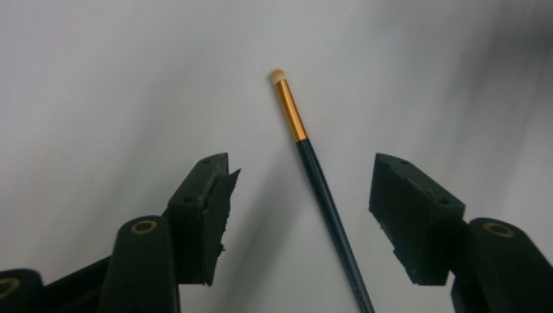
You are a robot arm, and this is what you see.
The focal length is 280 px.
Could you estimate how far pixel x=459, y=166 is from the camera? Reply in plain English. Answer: The z-distance from the camera to pixel x=459, y=166 is 171 mm.
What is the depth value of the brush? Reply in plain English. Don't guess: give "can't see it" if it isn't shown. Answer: Looking through the camera, the brush is about 152 mm away.
